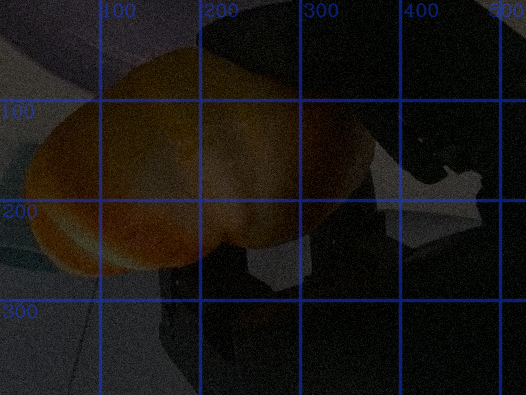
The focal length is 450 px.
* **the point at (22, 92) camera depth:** 34.3 cm.
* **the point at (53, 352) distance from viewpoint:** 47.2 cm.
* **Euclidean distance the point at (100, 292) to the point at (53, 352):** 8.1 cm.
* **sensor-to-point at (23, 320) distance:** 49.5 cm.
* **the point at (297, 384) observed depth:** 7.4 cm.
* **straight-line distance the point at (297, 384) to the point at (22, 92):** 35.2 cm.
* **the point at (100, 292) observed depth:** 50.8 cm.
